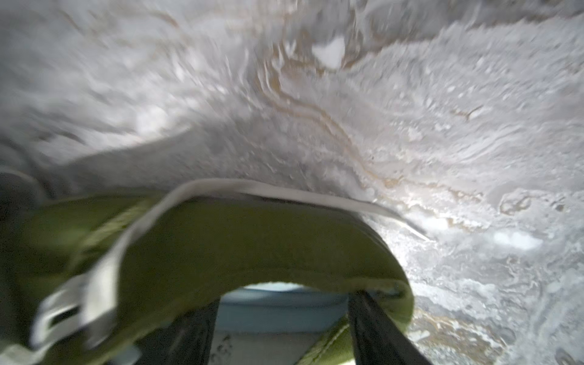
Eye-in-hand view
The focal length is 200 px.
Pixel (x=452, y=266) sits 15.1 centimeters from the camera.
The camera sees pixel (x=405, y=100) at a depth of 14.0 centimeters.
Pixel (x=40, y=159) lies at a distance from pixel (x=405, y=100) of about 26.6 centimeters.
Going straight from pixel (x=91, y=54) to pixel (x=303, y=19) covers 14.9 centimeters.
